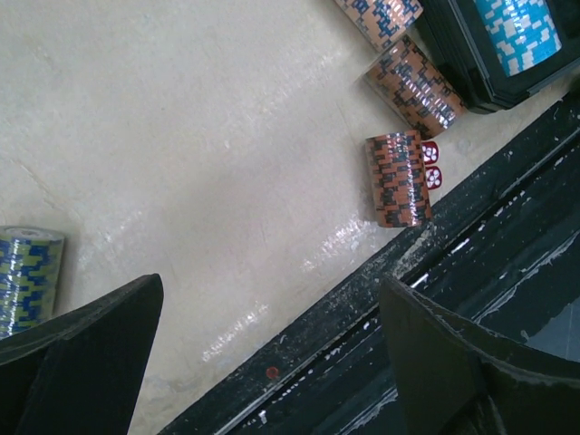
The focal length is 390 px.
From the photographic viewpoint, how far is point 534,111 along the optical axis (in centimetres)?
32.8

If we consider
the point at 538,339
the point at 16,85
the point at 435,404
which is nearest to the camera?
the point at 435,404

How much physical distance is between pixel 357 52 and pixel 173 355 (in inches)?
10.63

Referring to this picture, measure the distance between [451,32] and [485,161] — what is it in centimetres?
11.4

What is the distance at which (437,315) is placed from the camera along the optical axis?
3.95 inches

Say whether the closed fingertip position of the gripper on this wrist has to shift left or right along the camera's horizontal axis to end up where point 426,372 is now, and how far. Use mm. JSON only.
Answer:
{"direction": "right", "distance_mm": 42}

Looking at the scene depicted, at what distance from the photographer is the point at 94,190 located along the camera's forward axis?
0.899 feet

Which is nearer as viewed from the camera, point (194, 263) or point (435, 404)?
point (435, 404)

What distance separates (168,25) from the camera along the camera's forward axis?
27.0 centimetres

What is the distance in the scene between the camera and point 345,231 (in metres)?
0.310

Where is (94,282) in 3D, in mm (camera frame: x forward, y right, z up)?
(281, -141, -47)

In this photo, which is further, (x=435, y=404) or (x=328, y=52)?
(x=328, y=52)

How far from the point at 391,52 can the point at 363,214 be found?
0.392ft

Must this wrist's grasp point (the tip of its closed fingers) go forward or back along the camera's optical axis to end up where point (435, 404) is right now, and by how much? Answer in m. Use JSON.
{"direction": "back", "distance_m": 0.056}

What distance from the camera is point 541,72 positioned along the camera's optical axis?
267 millimetres

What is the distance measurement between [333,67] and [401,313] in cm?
22.5

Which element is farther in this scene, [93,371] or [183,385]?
[183,385]

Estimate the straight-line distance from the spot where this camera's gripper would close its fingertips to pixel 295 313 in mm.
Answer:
171

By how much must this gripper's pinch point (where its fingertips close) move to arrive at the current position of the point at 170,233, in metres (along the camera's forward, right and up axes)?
(0.139, -0.080, 0.013)

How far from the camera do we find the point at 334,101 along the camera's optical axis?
297 millimetres

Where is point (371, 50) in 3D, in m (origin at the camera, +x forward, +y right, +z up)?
(0.297, 0.062, 0.127)

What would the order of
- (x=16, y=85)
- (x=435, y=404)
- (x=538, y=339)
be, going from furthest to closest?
1. (x=538, y=339)
2. (x=16, y=85)
3. (x=435, y=404)

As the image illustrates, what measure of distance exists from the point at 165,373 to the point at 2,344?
237 mm

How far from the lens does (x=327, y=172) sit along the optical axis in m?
0.302

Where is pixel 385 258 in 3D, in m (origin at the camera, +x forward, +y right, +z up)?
(0.321, 0.079, -0.034)

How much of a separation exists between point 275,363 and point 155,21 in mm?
270

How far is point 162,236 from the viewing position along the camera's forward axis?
11.26 inches
